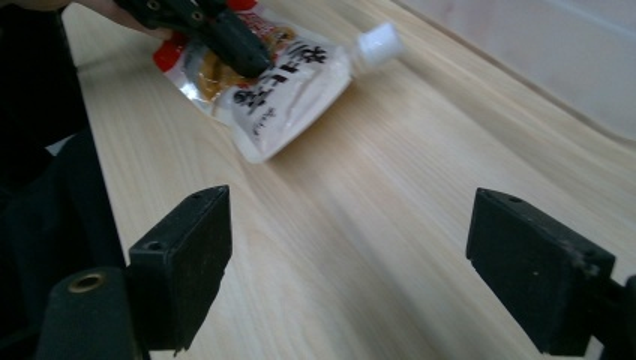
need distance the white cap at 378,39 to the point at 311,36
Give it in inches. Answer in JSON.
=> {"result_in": 2.6}
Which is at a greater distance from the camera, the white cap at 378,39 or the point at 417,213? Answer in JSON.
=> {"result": "white cap at 378,39"}
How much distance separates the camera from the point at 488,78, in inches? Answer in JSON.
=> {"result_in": 6.4}
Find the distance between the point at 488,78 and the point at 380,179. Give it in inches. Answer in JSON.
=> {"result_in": 3.0}
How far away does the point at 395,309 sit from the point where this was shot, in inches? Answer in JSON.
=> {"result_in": 5.0}
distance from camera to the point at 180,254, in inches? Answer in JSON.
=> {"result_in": 2.6}
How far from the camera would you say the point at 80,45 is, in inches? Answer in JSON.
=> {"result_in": 13.3}
